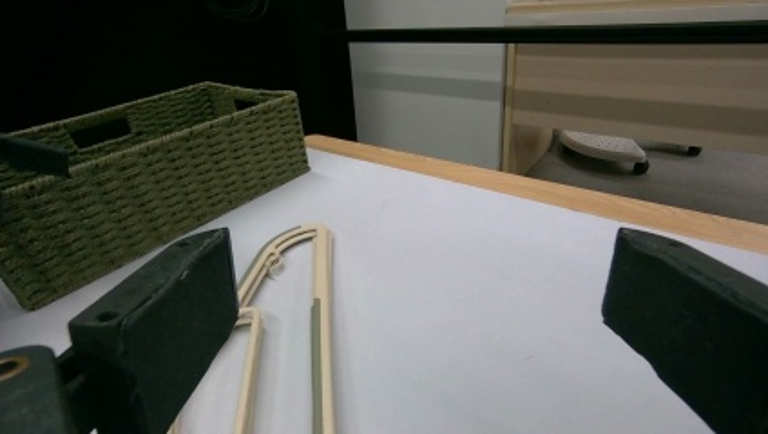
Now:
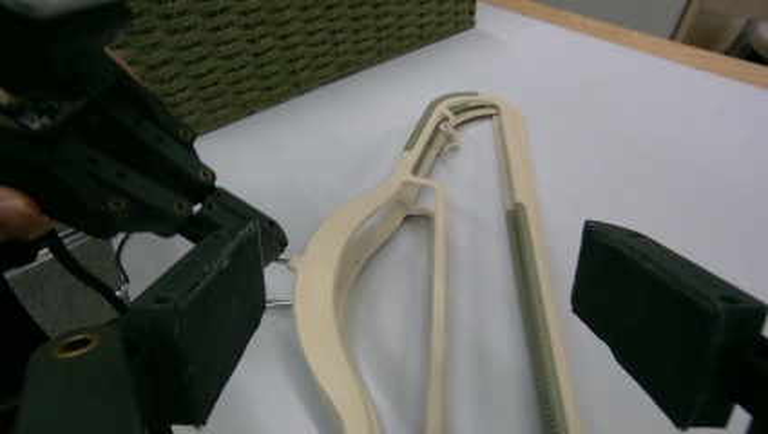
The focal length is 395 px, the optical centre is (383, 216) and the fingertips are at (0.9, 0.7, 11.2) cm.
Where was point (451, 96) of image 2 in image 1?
[279, 235]
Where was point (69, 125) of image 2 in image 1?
out of view
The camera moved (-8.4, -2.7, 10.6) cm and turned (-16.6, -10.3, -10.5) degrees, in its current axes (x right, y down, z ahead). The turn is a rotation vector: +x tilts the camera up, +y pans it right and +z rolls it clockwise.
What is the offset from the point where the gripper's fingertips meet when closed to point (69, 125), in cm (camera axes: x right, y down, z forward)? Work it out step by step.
Same point in image 1: out of view, so can't triangulate
Depth ≈ 14.4 cm
Right of the camera ≈ -11.6 cm
Down from the camera ≈ -3.4 cm
Offset = (right, down, depth) - fingertips = (-11.6, -3.4, 14.4) - (0.9, 0.7, 11.2) = (-12.5, -4.1, 3.2) cm
Between the fingers? no
